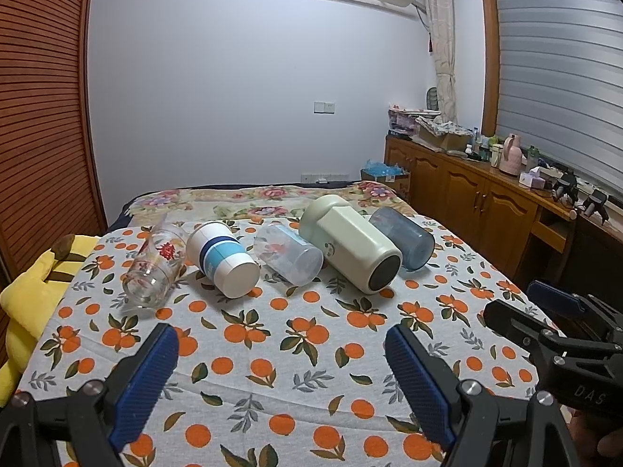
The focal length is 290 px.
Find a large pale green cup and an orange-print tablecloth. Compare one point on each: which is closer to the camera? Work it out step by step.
Large pale green cup: at (350, 249), depth: about 33.8 cm
Orange-print tablecloth: at (267, 388), depth: about 23.1 cm
Comparison: 23.1 < 33.8
Answer: orange-print tablecloth
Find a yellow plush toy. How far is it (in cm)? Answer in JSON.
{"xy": [38, 289], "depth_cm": 41.0}
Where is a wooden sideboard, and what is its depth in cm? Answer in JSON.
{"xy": [475, 199], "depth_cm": 139.3}
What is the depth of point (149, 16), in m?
1.447
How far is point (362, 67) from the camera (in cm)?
195.9
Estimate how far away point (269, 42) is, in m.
1.756
